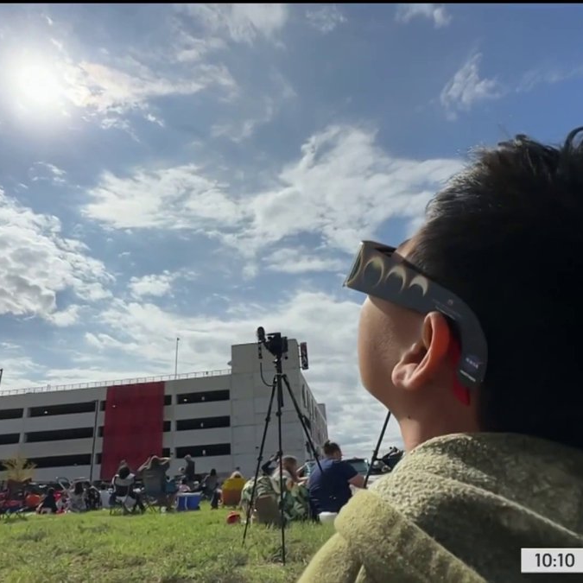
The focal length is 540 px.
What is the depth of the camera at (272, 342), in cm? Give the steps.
Endpoints: (256, 331), (287, 350)
Real span ≈ 25.6 cm
Span in the image = √((287 − 256)² + (350 − 331)²) = 36 px
Depth = focal length × real span ÷ span in the image = 540 × 25.6 ÷ 36 = 384.0 cm
